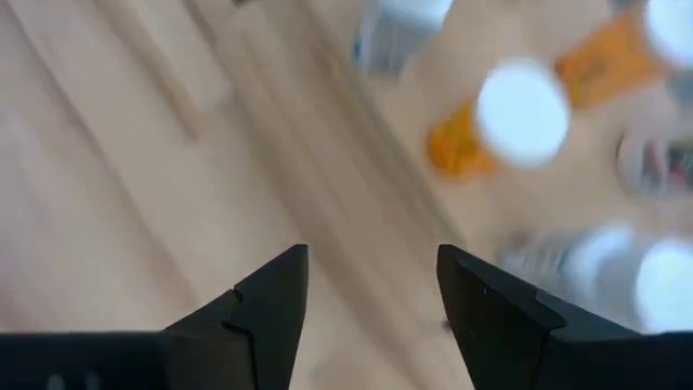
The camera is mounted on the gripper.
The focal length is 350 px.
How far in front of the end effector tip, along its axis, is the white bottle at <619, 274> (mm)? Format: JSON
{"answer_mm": 27}

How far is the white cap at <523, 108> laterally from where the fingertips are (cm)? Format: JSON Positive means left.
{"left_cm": -7.0}

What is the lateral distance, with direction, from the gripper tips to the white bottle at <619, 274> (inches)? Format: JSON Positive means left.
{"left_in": -4.1}

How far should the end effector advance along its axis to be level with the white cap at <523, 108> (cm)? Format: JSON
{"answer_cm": 6.4}

